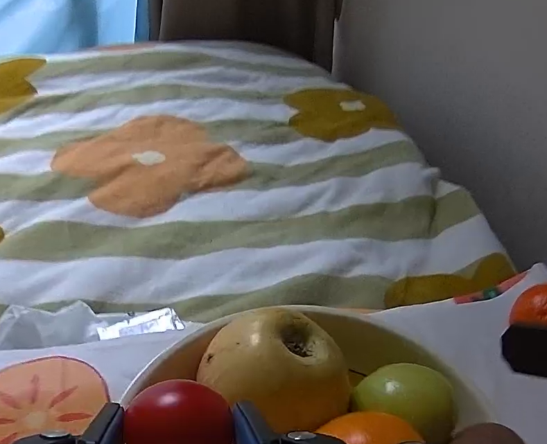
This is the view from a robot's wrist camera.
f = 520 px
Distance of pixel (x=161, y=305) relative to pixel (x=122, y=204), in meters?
about 0.187 m
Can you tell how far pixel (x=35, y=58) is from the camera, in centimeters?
about 101.7 cm
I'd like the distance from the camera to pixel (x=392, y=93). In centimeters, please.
about 121.1 cm
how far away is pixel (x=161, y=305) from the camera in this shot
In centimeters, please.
about 55.5 cm
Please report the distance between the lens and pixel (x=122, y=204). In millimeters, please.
about 677 mm
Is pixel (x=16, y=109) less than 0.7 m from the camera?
no
